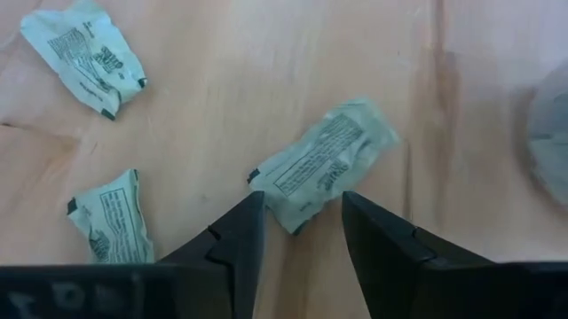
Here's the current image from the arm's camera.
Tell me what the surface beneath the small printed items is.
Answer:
The small printed items are lying on a light wooden surface.
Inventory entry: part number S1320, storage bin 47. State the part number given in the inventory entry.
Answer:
The part number is S1320.
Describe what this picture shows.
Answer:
A black two-fingered gripper is held over a wooden surface with three small pale green printed packets on it and a translucent object at the right edge.
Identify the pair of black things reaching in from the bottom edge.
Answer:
They are the two fingers of a gripper.
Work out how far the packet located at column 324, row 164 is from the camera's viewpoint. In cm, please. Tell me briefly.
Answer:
Close to 11.0 cm.
